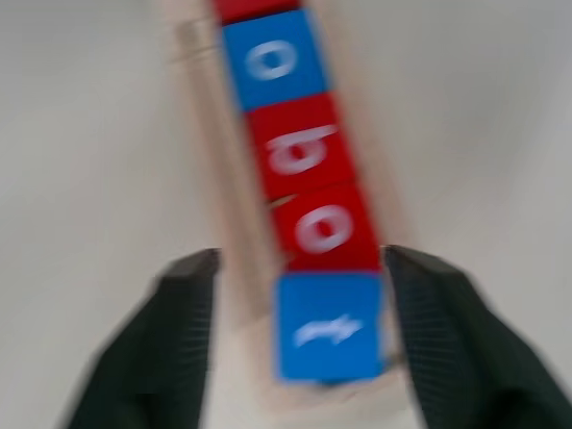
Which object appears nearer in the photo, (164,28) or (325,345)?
(325,345)

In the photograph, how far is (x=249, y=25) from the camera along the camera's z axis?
13.2 centimetres

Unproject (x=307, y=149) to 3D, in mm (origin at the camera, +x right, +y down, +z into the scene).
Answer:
(7, -20, 125)

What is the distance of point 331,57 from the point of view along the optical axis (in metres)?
0.14

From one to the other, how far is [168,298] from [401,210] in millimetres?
83

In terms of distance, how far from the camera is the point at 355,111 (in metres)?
0.14

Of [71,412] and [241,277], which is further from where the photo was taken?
[241,277]

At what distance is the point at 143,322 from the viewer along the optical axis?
0.07 meters

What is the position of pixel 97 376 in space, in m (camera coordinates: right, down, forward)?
(-0.030, 0.026, 0.065)

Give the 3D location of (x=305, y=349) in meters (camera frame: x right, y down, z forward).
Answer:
(0.005, 0.035, 0.105)

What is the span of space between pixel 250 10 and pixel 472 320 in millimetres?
115

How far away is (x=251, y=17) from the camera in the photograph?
13.5 cm

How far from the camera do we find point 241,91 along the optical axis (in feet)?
0.42

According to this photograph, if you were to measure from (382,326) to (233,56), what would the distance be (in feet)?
0.30

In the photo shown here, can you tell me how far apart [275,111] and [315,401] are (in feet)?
0.29

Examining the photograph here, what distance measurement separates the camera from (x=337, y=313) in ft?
0.35

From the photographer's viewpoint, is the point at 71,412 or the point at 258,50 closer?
the point at 71,412

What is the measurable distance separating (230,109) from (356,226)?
0.185ft

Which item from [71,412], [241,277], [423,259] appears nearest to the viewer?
[71,412]

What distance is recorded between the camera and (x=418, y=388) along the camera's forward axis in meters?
0.09

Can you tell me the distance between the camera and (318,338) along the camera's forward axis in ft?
0.35

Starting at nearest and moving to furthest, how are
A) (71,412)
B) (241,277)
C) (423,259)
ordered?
(71,412), (423,259), (241,277)
